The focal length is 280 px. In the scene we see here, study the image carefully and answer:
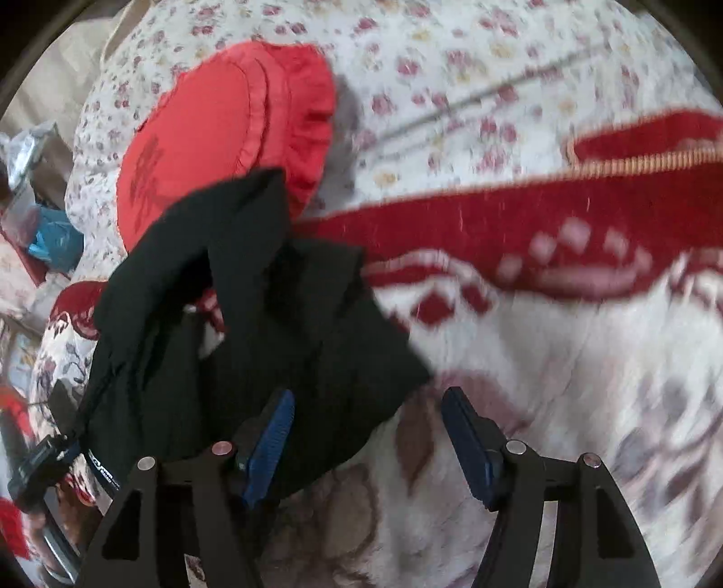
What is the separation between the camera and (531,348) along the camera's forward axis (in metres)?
0.123

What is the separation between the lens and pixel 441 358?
0.444 ft

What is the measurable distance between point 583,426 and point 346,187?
1.113ft

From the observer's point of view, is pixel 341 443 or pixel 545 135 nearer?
pixel 341 443

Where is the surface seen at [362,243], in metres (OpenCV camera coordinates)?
(-0.001, -0.060, 0.211)

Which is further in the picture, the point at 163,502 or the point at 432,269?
the point at 432,269

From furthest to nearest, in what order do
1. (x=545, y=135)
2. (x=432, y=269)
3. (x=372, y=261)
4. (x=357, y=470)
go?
1. (x=545, y=135)
2. (x=372, y=261)
3. (x=432, y=269)
4. (x=357, y=470)

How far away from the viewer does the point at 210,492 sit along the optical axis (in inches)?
2.07

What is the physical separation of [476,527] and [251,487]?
0.323 ft

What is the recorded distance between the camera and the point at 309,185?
25.1 cm

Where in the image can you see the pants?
[253,326]

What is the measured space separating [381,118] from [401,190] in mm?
92

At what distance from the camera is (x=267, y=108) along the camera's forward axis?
8.09 inches

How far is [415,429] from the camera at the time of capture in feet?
0.407

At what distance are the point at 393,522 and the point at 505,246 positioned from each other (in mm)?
173

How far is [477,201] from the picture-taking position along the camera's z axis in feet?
0.639

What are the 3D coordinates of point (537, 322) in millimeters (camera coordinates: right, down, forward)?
(92, 1, 127)

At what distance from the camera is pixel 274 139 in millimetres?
223

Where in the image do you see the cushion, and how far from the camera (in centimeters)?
(217, 135), 21.2 centimeters

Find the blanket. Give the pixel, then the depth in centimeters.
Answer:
(564, 385), 10.5 centimeters
